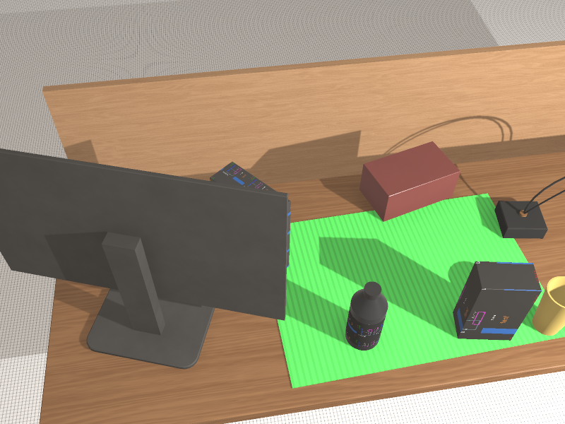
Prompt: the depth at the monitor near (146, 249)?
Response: 37.0 in, roughly.

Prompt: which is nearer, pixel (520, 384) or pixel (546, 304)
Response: Pixel (546, 304) is the nearer one.

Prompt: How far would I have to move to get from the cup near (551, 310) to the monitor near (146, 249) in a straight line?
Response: Approximately 28.8 in.

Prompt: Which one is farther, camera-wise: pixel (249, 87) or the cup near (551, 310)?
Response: Looks like pixel (249, 87).

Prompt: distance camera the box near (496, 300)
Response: 39.6 in or so.

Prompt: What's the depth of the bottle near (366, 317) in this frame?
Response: It's 39.7 in away.

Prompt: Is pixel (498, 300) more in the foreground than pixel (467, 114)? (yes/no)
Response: Yes

